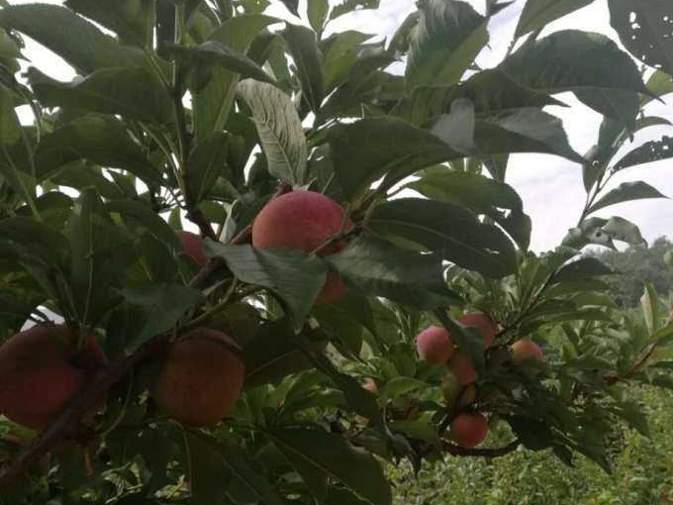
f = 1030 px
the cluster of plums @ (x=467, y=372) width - 16 centimetres
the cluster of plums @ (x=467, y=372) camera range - 119 centimetres
